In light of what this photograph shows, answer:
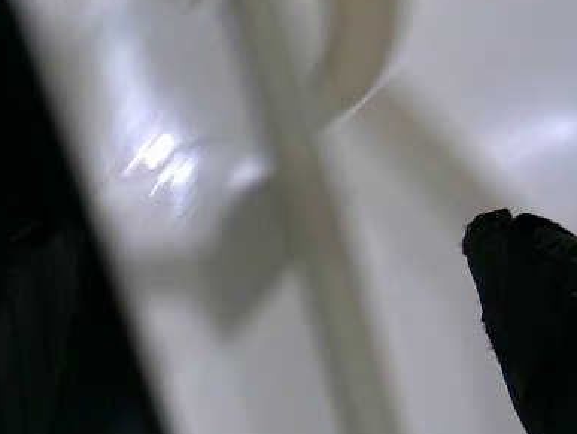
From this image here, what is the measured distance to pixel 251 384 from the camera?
142mm

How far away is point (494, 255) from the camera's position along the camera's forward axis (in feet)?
0.323

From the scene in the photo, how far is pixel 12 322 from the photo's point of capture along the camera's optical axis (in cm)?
7.2

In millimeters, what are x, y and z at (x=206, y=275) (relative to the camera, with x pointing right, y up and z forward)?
(-19, -13, 134)

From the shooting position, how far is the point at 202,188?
13.2 centimetres

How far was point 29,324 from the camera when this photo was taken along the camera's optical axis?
0.077 m

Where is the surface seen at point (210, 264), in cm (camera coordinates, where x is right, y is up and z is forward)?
(-1.8, -1.1, 13.5)

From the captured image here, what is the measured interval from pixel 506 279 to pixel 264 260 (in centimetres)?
5.9

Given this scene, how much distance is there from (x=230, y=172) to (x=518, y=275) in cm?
6.5

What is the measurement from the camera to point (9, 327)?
0.071 meters

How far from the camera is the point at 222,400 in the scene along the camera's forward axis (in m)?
0.139

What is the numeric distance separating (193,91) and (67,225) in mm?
45

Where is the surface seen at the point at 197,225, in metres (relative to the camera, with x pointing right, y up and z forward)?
(-0.020, -0.002, 0.132)

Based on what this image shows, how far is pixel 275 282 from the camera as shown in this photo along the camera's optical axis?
0.141m

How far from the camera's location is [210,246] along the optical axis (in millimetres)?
134

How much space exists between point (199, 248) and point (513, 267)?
66 mm
